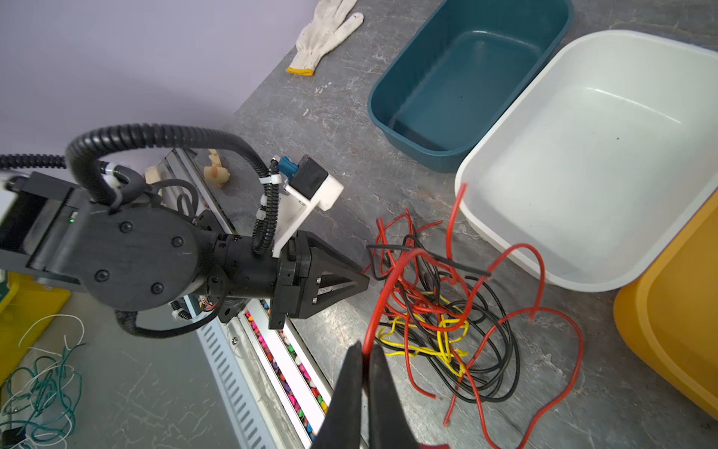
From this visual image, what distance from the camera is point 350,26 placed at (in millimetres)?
502

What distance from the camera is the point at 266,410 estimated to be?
1.059 ft

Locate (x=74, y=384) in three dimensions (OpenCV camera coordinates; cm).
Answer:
(-50.9, 27.8, 44.3)

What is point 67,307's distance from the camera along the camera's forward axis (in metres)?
0.519

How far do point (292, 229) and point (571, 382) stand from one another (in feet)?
0.951

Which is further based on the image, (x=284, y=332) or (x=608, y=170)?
(x=284, y=332)

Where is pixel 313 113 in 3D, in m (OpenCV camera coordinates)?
(-0.091, -0.178, 0.466)

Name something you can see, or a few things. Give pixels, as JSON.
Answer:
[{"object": "raised red strand", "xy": [378, 307]}]

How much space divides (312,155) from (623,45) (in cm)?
40.4

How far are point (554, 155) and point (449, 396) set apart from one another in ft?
0.927

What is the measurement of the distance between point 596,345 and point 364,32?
560 mm

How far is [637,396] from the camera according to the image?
218 millimetres

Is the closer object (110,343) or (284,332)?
(284,332)

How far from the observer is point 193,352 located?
38.6cm

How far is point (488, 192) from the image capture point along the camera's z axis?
31.0 centimetres

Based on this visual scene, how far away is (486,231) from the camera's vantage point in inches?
9.45

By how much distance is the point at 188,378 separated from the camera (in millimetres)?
375

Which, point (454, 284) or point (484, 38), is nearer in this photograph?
point (454, 284)
